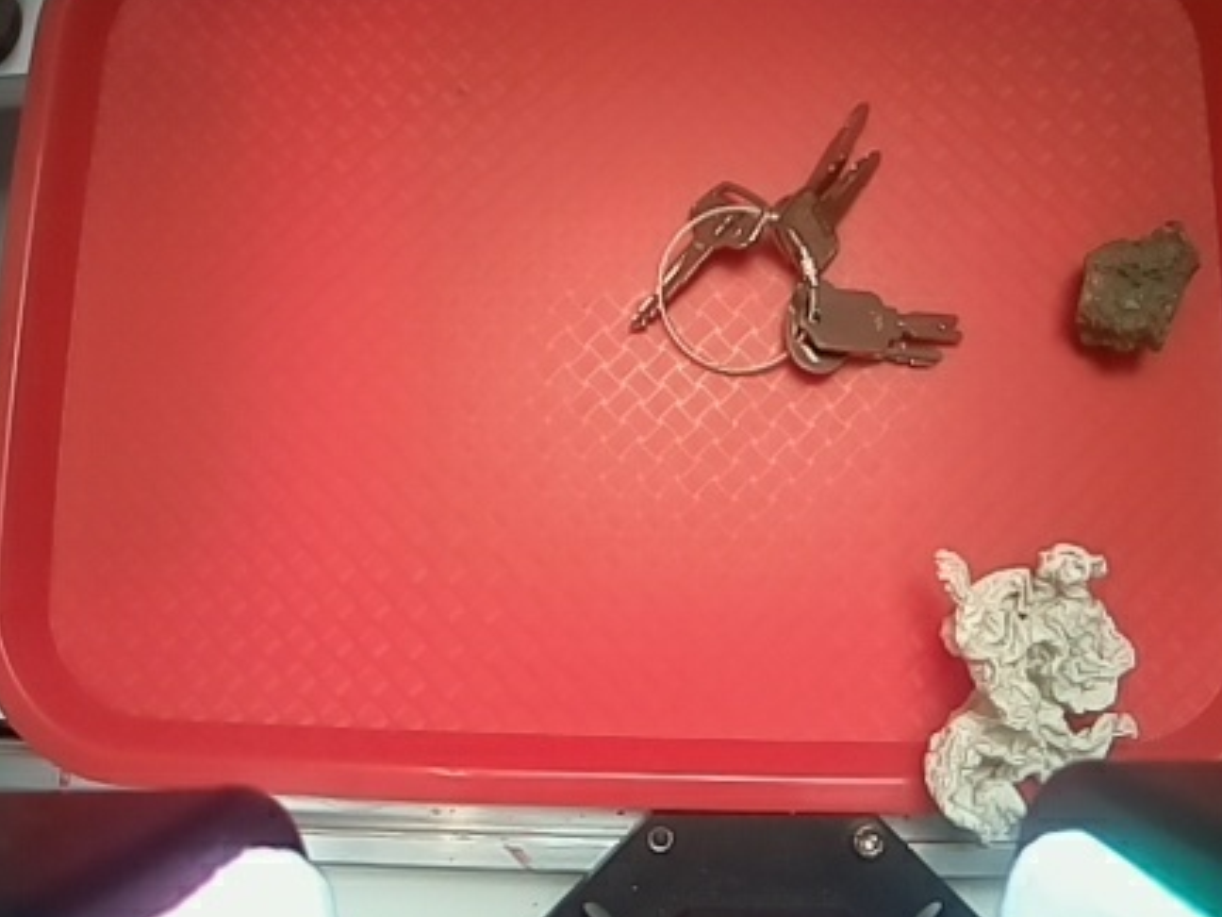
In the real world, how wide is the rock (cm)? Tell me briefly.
roughly 3.0 centimetres
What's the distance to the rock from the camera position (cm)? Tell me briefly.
Approximately 27.2 centimetres.
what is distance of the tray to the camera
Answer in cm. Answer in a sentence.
It's roughly 29.0 centimetres from the lens.
